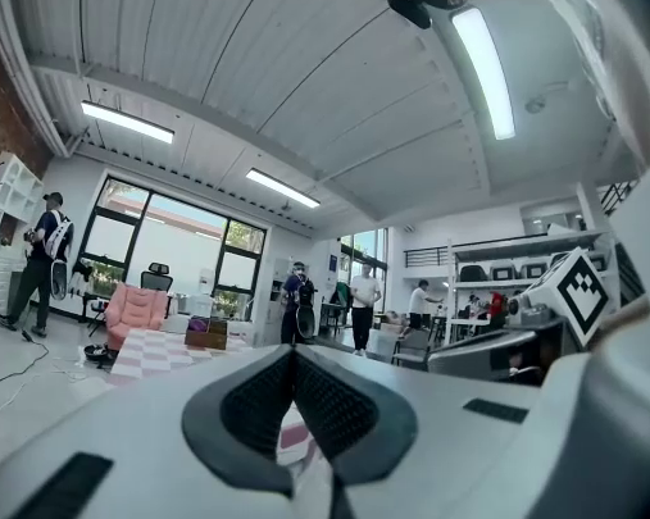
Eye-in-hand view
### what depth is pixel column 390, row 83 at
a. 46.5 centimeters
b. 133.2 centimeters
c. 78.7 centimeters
b

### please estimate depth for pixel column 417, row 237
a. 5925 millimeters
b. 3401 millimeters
a

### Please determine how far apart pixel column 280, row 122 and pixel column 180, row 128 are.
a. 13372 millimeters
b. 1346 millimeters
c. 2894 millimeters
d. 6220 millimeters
b

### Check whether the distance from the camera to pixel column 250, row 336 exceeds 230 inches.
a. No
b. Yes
a

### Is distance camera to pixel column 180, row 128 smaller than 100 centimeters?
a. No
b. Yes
a

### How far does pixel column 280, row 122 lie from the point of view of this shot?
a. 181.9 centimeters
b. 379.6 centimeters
a

